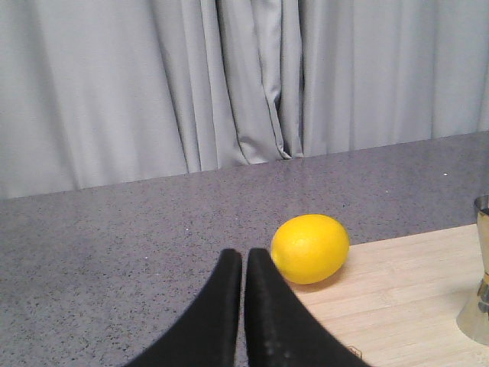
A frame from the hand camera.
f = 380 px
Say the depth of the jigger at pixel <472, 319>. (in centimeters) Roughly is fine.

33 cm, roughly.

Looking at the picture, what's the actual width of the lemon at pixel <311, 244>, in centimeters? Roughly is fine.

It's about 8 cm across.

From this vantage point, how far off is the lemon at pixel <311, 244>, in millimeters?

Somewhere near 356 mm.

